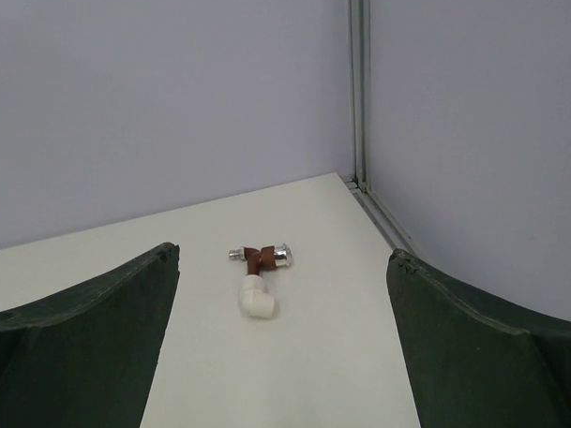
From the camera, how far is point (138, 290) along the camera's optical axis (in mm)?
112

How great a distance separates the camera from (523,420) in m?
0.07

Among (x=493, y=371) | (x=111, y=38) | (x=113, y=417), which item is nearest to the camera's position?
(x=493, y=371)

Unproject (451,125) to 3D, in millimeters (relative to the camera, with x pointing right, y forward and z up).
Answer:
(211, 463, 112)

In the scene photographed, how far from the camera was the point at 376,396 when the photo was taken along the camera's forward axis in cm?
40.7

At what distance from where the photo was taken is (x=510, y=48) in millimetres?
339

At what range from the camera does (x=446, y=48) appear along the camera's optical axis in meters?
0.44

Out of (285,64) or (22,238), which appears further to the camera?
(22,238)

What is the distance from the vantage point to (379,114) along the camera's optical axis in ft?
2.24

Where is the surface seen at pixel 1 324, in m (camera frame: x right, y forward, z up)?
(-0.054, 0.070, -0.021)

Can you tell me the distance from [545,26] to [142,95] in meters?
0.59

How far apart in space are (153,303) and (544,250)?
0.38 m

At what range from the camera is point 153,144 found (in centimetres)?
70.5

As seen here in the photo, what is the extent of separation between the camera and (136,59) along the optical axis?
2.025ft

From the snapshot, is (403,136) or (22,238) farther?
(22,238)

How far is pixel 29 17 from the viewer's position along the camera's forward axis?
555mm

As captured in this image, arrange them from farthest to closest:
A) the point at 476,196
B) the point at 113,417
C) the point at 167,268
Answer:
1. the point at 476,196
2. the point at 167,268
3. the point at 113,417

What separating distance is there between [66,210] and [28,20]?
0.35m

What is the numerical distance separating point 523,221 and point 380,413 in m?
0.25

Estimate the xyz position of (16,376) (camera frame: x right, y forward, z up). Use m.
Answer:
(-0.046, 0.062, -0.028)

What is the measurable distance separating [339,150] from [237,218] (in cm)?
26.7

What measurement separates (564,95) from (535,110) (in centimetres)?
3.2

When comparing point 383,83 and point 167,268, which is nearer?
point 167,268
